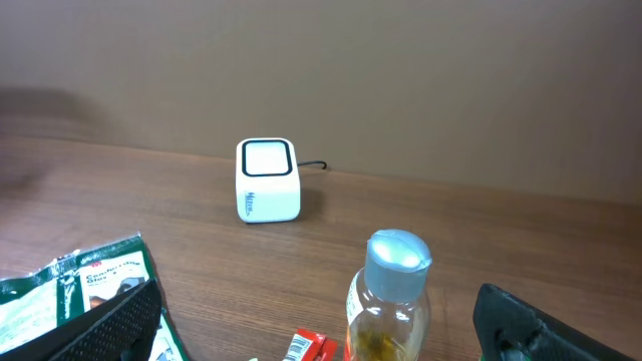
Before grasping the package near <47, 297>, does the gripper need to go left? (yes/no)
yes
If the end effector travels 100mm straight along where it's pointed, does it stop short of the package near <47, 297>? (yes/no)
yes
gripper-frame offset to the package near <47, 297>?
265mm left, 164mm down, 165mm forward
